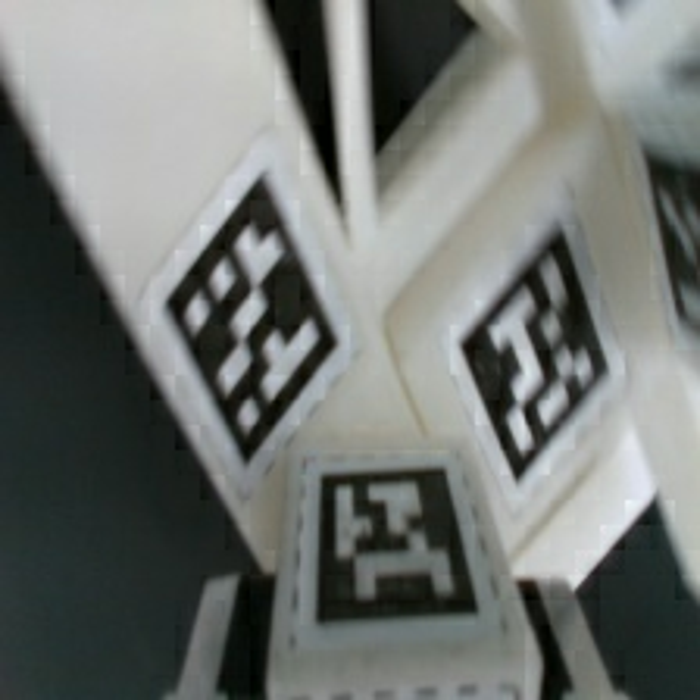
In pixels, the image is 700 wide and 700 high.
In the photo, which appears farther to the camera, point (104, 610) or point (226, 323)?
point (104, 610)

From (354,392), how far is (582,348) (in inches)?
1.62

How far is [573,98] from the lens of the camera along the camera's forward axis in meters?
0.085

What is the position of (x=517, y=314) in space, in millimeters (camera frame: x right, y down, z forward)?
(28, -3, 86)

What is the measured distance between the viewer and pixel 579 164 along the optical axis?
8.2cm

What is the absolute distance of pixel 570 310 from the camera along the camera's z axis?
87mm

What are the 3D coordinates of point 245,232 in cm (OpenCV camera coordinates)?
(-1.7, -1.0, 7.9)

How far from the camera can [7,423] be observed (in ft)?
0.589

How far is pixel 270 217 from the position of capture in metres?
0.079

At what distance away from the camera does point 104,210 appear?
0.249ft

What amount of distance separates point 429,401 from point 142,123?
0.174 ft

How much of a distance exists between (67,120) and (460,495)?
0.217ft

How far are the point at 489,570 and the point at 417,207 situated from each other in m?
0.040

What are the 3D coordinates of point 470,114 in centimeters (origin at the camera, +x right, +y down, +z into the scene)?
(2.1, -2.3, 8.8)

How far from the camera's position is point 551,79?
87mm

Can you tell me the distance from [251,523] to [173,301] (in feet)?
0.085

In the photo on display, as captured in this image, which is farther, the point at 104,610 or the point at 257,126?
the point at 104,610

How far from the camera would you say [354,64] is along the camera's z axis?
8.4 cm

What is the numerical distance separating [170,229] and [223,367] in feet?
0.049

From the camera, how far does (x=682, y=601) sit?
0.728 feet

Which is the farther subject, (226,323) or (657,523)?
(657,523)
